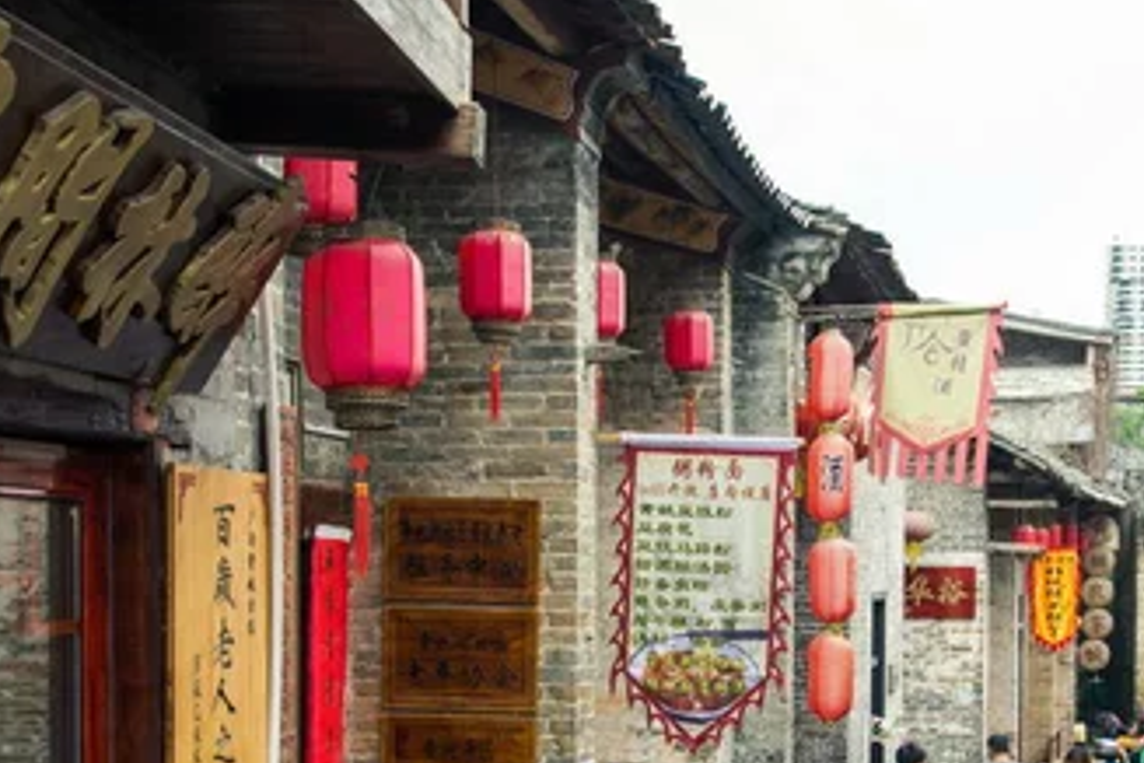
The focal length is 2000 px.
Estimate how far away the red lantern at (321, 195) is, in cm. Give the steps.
Opposite edges: (284, 176), (358, 176)
Physical size ≈ 26.4 cm
Size in pixels = 358 − 284 = 74 px
Depth = focal length × physical size / size in pixels = 2000 × 26.4 / 74 = 713.5 cm
